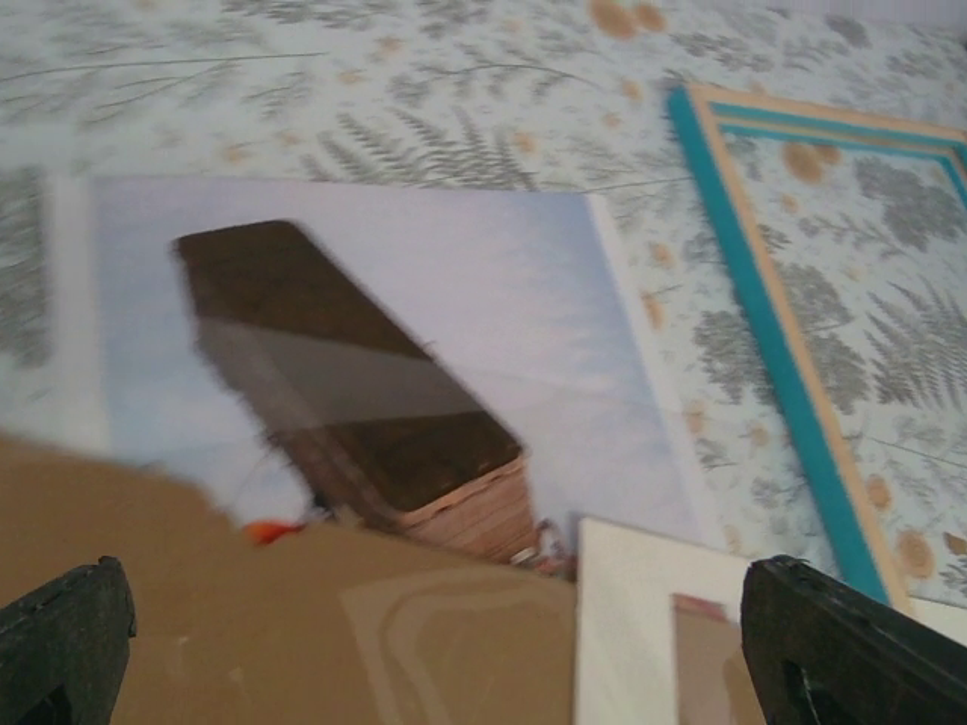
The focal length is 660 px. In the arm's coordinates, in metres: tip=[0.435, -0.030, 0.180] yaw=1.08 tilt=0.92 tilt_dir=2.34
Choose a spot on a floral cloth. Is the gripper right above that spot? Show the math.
Floral cloth: at (490, 94)
Spot straight below the gripper: (262, 633)
Error right in the picture ≈ 0.107 m
Error up in the picture ≈ 0.301 m
Picture right, in the arm's axes = (cos(yaw), sin(yaw)) = (cos(1.08), sin(1.08)) = (0.471, 0.882)
Picture up, in the arm's axes = (-sin(yaw), cos(yaw)) = (-0.882, 0.471)
Move = error right × picture right + error up × picture up = 0.107 × (0.471, 0.882) + 0.301 × (-0.882, 0.471) = (-0.215, 0.236) m
Target = tip + move = (0.435, -0.030) + (-0.215, 0.236) = (0.220, 0.206) m
Distance to move = √((-0.215)² + 0.236²) = 0.319 m
Lined up (within 0.02 m)? 0.319 ≥ 0.02, so no
